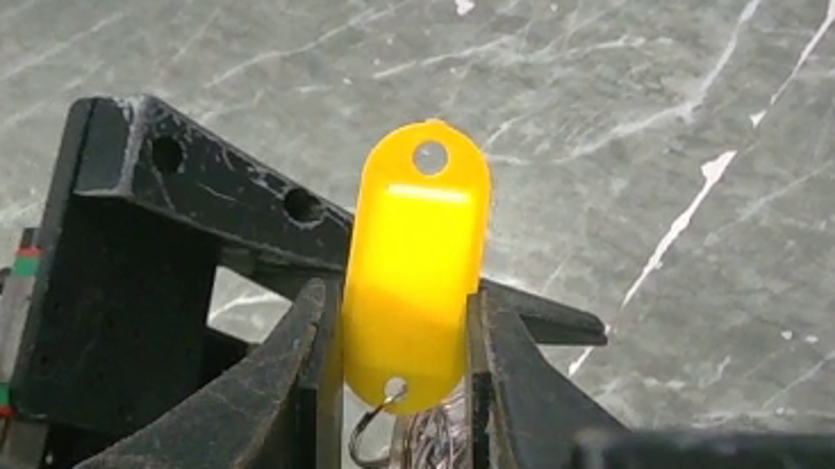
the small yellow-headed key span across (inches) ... 0.9
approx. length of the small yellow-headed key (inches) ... 1.9
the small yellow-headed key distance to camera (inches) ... 5.9
